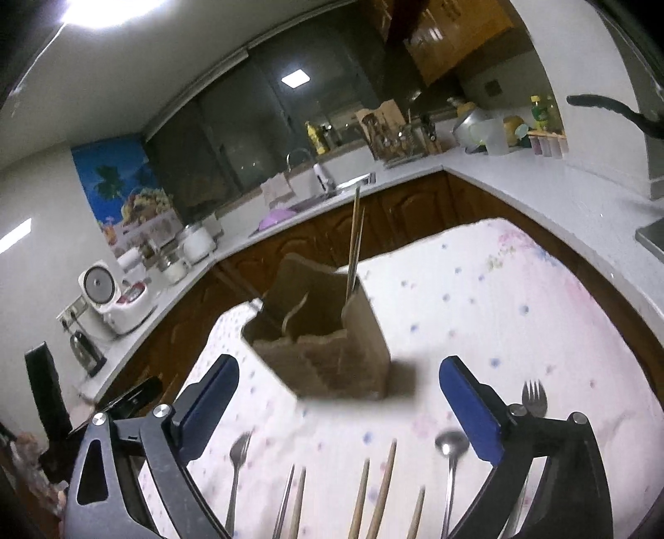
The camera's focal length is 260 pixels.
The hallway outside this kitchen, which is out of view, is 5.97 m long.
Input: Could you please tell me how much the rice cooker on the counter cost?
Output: Sorry, the photo can't show that.
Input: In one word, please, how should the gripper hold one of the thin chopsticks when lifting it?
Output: Gently
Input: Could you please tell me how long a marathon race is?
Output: A marathon is about 42.2 kilometres long.
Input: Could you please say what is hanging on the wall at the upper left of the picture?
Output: It is a colourful poster with a palm tree on a blue background.
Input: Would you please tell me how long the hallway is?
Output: It is 5.97 m long.
Input: Let me know the depth of the fork at (237,469). (in cm) A rough figure will do. Write numbers in words.
Output: twenty-six centimetres
